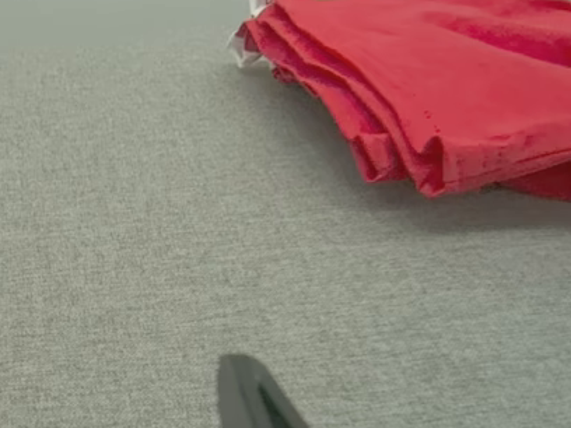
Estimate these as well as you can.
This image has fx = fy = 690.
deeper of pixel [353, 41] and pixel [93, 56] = pixel [93, 56]
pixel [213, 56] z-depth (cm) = 38.6
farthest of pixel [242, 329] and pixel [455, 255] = pixel [455, 255]
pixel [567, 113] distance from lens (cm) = 26.7
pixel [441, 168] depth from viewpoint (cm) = 25.4
